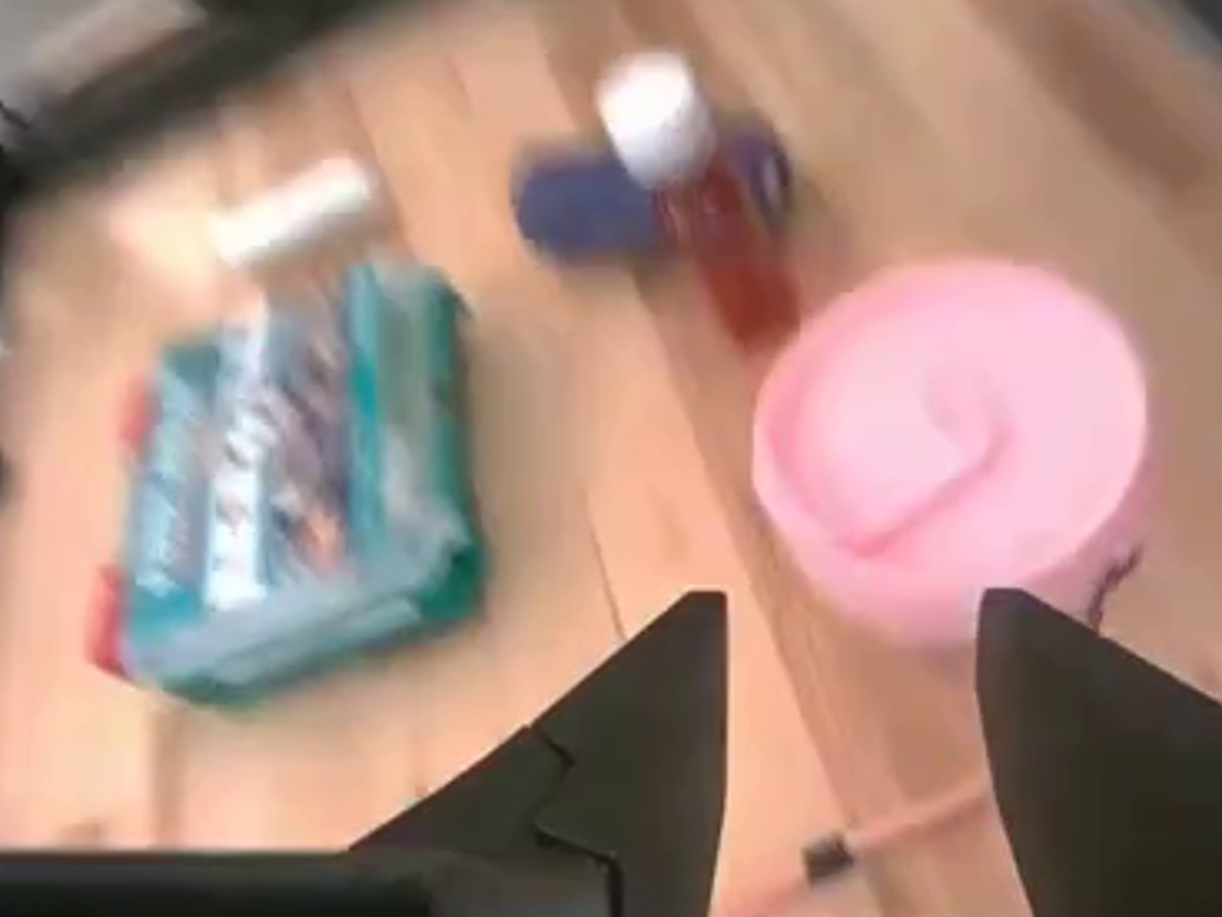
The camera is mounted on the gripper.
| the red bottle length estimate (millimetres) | 105 |
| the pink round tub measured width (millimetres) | 85 |
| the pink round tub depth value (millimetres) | 247 |
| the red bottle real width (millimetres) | 27 |
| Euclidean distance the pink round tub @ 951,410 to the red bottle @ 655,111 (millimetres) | 130 |
